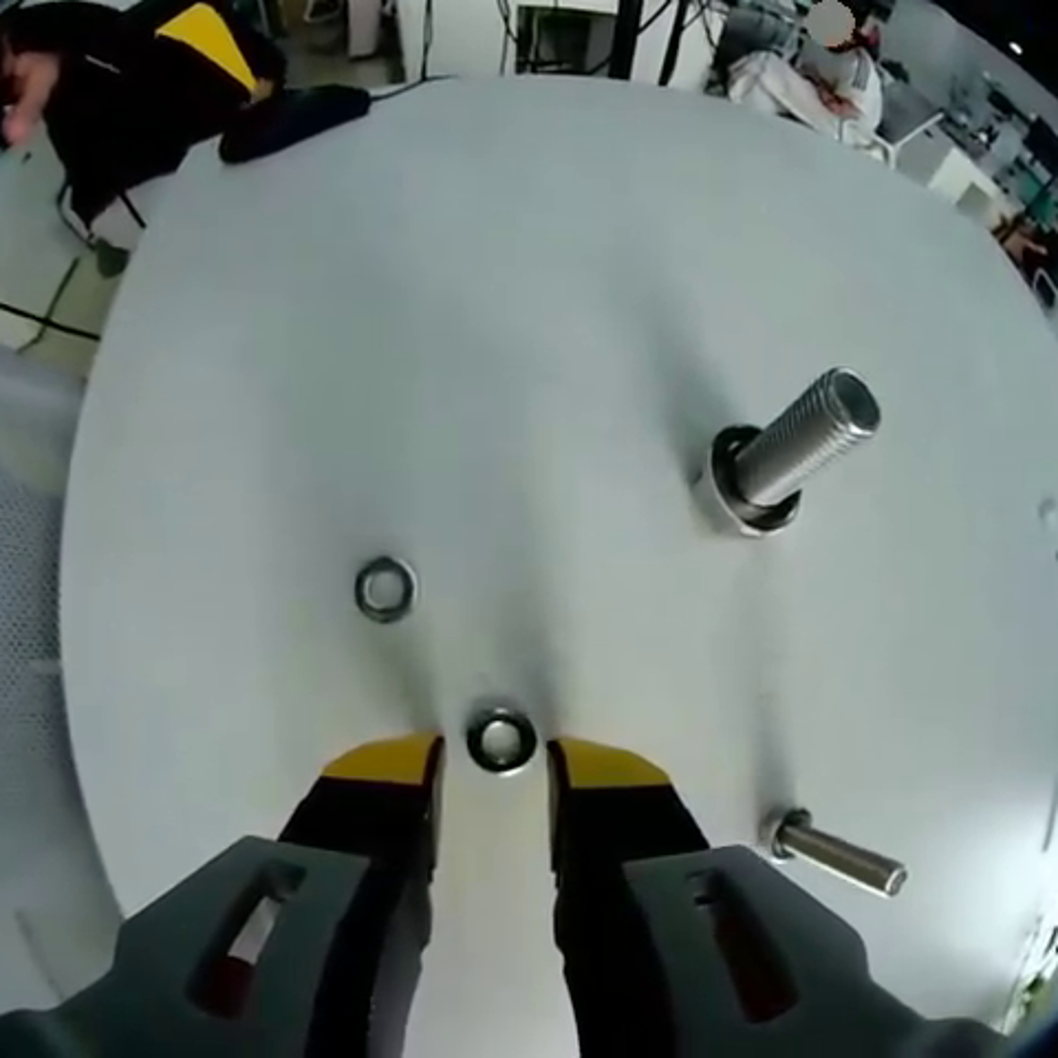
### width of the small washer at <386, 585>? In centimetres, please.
Measured across, the small washer at <386, 585> comes to 1.8 centimetres.

